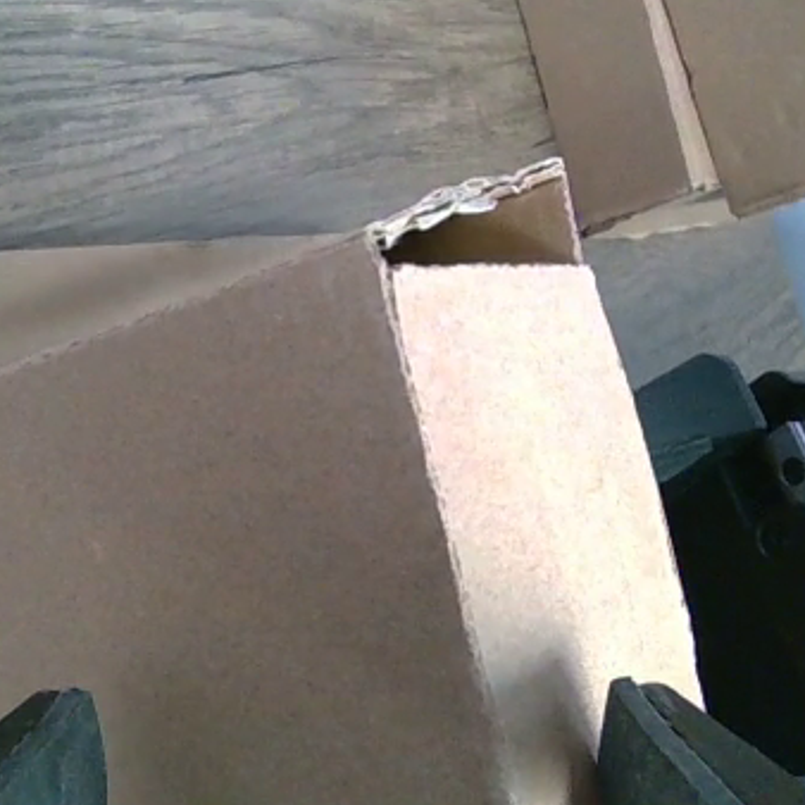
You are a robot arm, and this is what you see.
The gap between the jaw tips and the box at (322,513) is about 0.026 m.
